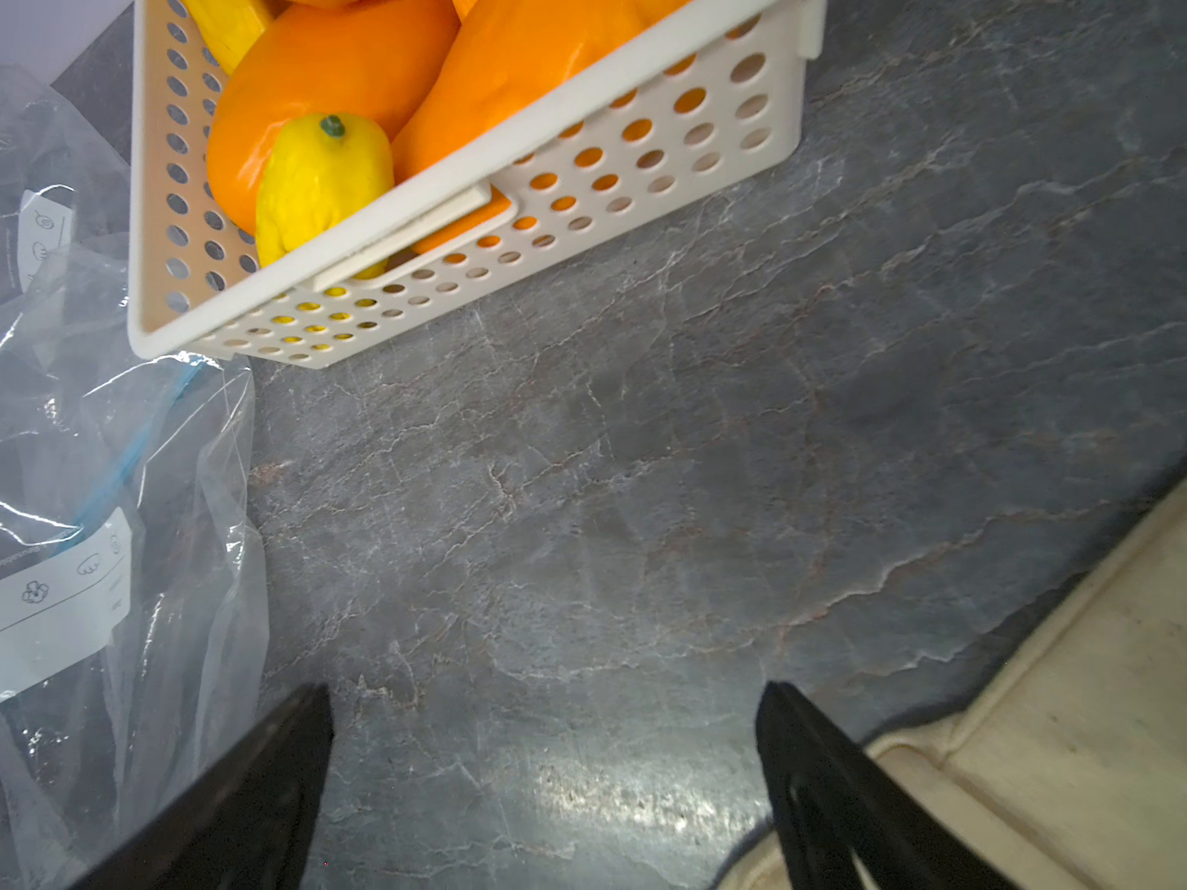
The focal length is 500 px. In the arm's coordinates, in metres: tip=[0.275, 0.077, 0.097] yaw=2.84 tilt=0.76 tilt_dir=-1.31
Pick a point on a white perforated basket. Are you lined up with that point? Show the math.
White perforated basket: at (681, 127)
Going straight down, the gripper lands at: (654, 631)
Offset right in the image: about 0.024 m
Offset up in the image: about 0.136 m
Image right, in the arm's axes = (cos(yaw), sin(yaw)) = (cos(2.84), sin(2.84)) = (-0.955, 0.297)
Image up, in the arm's axes = (-sin(yaw), cos(yaw)) = (-0.297, -0.955)
Move = offset right * image right + offset up * image up = 0.024 * (-0.955, 0.297) + 0.136 * (-0.297, -0.955) = (-0.063, -0.123) m
Goal = tip + move = (0.275, 0.077) + (-0.063, -0.123) = (0.212, -0.046) m
Distance to move = sqrt((-0.063)^2 + (-0.123)^2) = 0.138 m
Lined up (within 0.02 m)? 0.138 >= 0.02, so no
